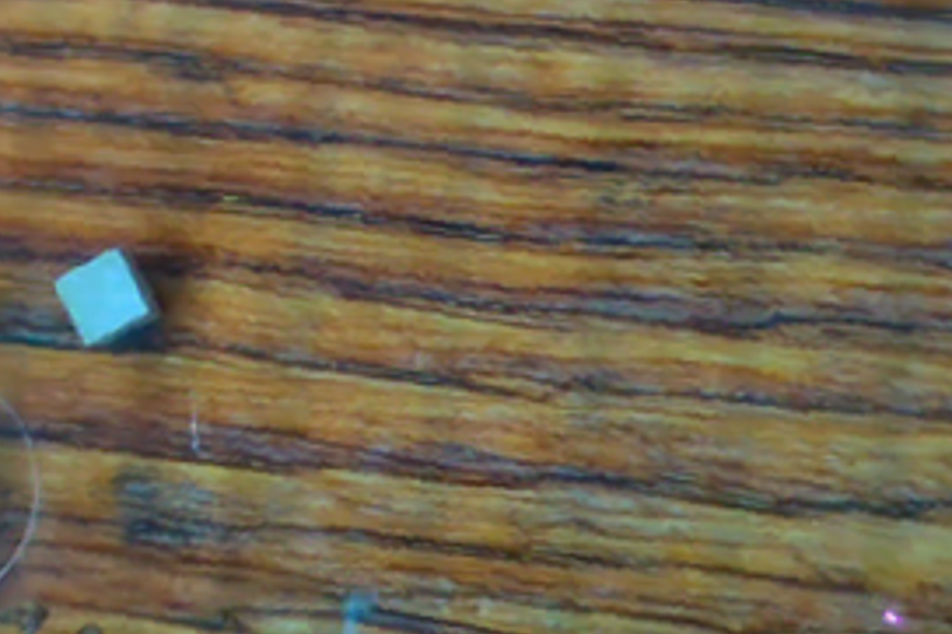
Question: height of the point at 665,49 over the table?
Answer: 0.000 meters

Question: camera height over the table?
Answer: 0.428 meters

